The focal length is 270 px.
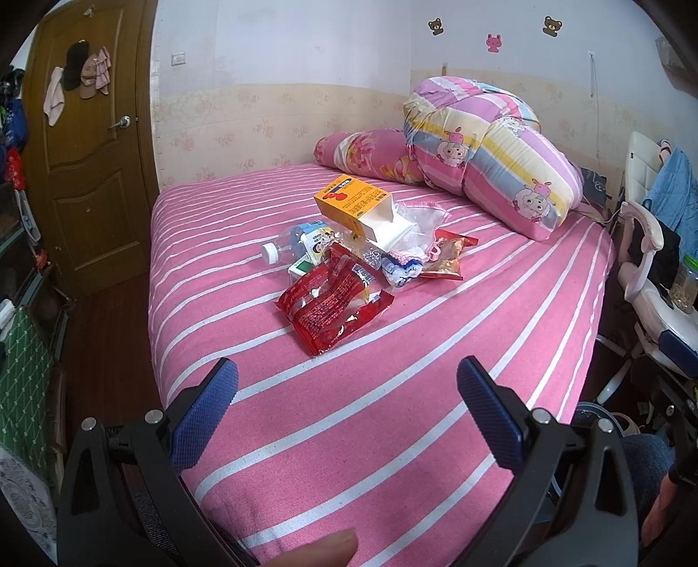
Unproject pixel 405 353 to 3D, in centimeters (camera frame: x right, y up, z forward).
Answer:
(6.4, -7.5, 28.1)

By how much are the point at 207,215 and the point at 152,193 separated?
0.918m

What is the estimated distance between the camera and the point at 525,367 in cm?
26.2

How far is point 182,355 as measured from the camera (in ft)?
0.882

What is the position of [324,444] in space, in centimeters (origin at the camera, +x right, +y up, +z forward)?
(-1.8, -13.1, 19.2)

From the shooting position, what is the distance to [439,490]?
0.535ft

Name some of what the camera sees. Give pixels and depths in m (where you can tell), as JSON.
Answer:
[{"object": "white chair", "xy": [634, 283]}, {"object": "open orange carton", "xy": [356, 207], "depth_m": 0.367}, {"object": "red snack wrapper", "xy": [334, 305], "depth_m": 0.286}, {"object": "pillow", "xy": [358, 151], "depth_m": 1.004}, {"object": "folded quilt", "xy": [493, 144], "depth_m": 0.587}, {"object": "wooden door", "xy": [87, 166]}]

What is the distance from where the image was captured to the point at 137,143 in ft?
3.137

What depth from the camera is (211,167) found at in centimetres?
134.1

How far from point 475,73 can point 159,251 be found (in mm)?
2211

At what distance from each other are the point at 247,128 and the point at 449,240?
4.805 ft

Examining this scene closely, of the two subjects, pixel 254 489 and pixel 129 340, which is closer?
pixel 254 489

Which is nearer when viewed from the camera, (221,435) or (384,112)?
(221,435)

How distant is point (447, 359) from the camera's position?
273 millimetres

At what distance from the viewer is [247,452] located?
177 mm

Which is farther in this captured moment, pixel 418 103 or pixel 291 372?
pixel 418 103

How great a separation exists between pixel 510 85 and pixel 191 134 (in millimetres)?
2077

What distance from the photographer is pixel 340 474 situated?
0.171m
